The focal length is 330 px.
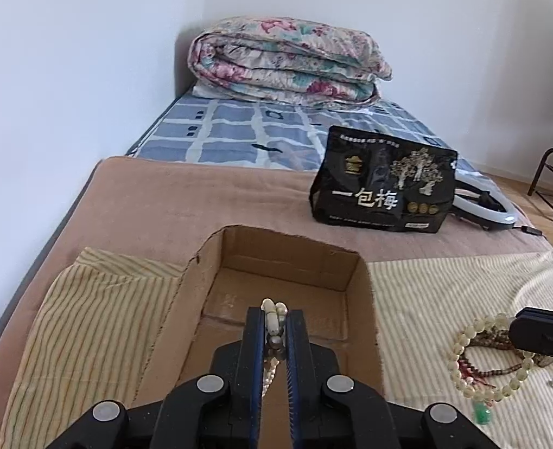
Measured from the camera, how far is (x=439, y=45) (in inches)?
57.80

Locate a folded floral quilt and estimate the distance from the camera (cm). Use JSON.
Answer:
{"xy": [288, 60], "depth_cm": 109.2}

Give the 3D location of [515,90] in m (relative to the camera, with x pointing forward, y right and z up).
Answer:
(1.579, 1.500, 0.850)

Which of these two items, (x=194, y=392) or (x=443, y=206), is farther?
(x=443, y=206)

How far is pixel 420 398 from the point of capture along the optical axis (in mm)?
280

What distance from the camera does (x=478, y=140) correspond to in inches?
70.42

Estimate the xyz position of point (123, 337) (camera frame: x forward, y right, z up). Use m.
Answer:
(0.293, -0.151, -0.111)

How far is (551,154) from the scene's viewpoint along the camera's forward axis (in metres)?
1.60

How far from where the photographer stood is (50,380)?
0.766 ft

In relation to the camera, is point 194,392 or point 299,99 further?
point 299,99

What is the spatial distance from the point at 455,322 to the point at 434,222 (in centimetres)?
20.8

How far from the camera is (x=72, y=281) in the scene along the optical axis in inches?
13.20

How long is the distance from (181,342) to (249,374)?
0.22 meters

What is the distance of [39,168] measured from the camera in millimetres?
362

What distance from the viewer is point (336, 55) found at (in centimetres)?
105.8

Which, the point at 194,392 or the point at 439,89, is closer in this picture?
the point at 194,392

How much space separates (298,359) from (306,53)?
1172mm

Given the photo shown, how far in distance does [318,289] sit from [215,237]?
13.6 centimetres
